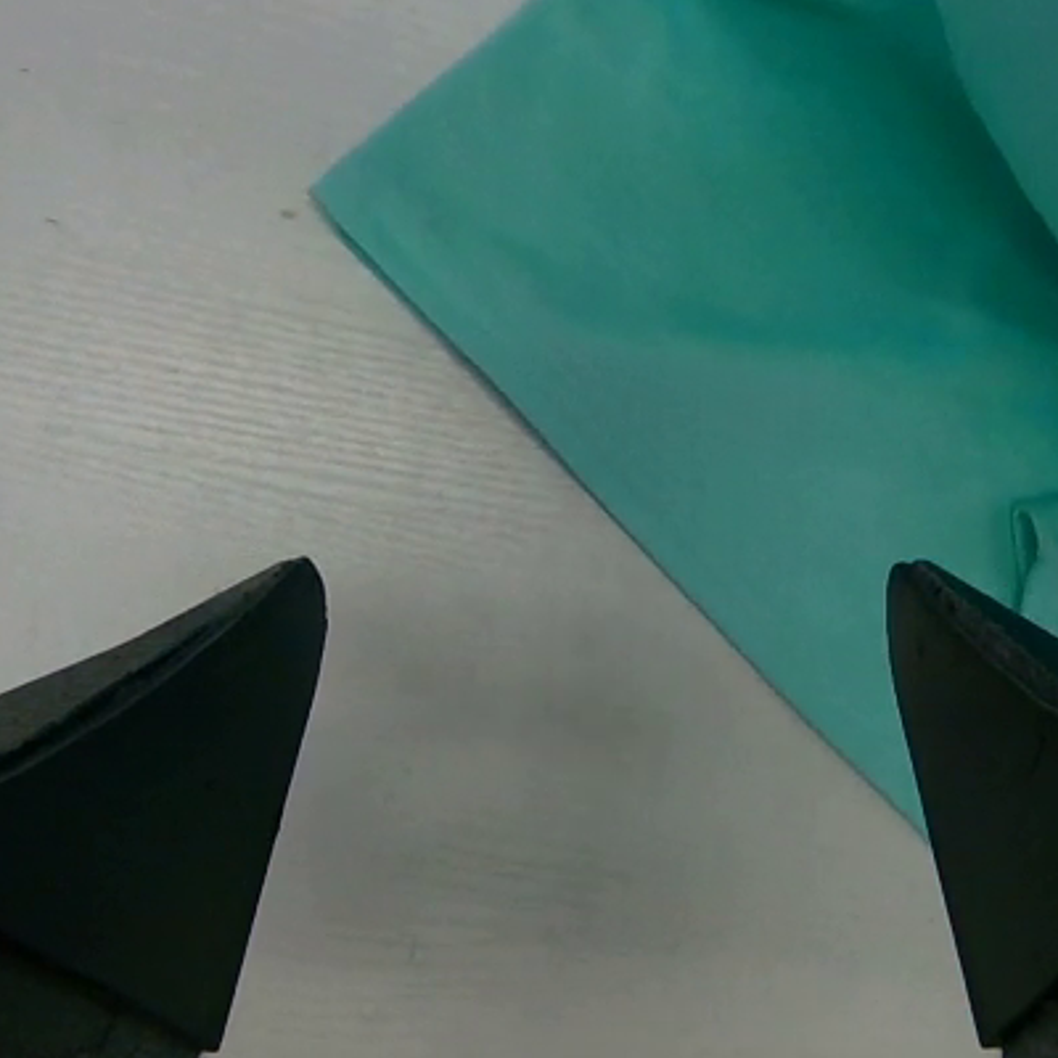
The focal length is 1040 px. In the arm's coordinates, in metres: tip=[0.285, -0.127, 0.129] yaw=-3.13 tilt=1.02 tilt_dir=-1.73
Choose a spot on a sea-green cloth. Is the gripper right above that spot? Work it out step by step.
Sea-green cloth: at (892, 218)
Where the gripper would land: (501, 578)
Offset right in the image ~ 0.107 m
Offset up in the image ~ 0.102 m
Image right, in the arm's axes = (cos(yaw), sin(yaw)) = (cos(-3.13), sin(-3.13)) = (-1.000, -0.012)
Image up, in the arm's axes = (-sin(yaw), cos(yaw)) = (0.012, -1.000)
Move = offset right * image right + offset up * image up = 0.107 * (-1.000, -0.012) + 0.102 * (0.012, -1.000) = (-0.106, -0.103) m
Goal = tip + move = (0.285, -0.127) + (-0.106, -0.103) = (0.179, -0.230) m
Distance to move = sqrt((-0.106)**2 + (-0.103)**2) = 0.148 m
Lined up (within 0.02 m)? 0.148 >= 0.02, so no
